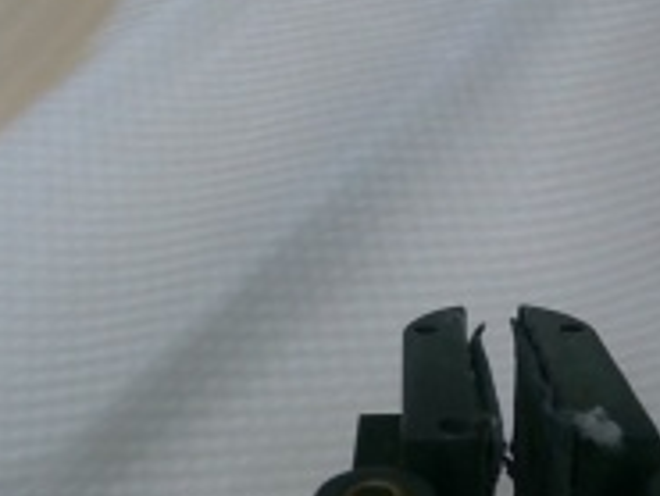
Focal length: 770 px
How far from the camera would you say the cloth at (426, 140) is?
195 mm
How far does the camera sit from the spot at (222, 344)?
179 mm
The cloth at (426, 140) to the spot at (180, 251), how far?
66 mm
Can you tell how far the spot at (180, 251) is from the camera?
194 mm
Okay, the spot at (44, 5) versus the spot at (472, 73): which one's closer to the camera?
the spot at (472, 73)
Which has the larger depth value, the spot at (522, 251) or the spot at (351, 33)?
the spot at (351, 33)
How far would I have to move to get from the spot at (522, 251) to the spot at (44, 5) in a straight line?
163 mm
